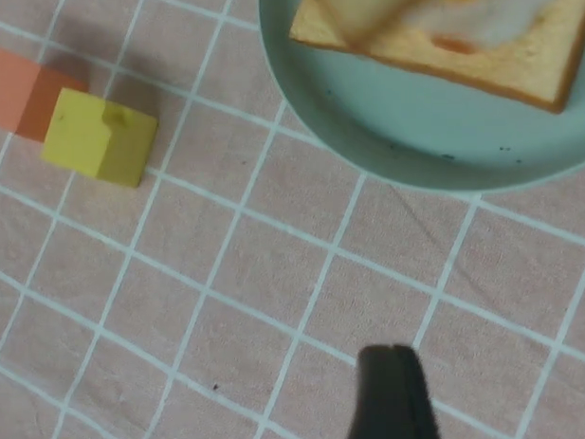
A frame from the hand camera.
Length of the straight line joining pixel (306,297) and pixel (24,143)?
a) 57 centimeters
b) 10 centimeters
c) 32 centimeters
d) 18 centimeters
-> d
Need the farther of pixel (338,201) and pixel (24,143) from the camera.
a) pixel (24,143)
b) pixel (338,201)
-> a
Compare the depth of pixel (103,401) and pixel (476,435). Which is farther?
a) pixel (476,435)
b) pixel (103,401)
-> b
Give me the range from the camera to pixel (573,39).
a) 32 centimeters
b) 47 centimeters
-> a
ok so pixel (37,246) and pixel (306,297), which one is further away from the camera in this shot
a) pixel (306,297)
b) pixel (37,246)
-> b
Compute the norm of the vector from pixel (476,435) to pixel (103,401).
a) 4 centimeters
b) 36 centimeters
c) 8 centimeters
d) 17 centimeters
-> d
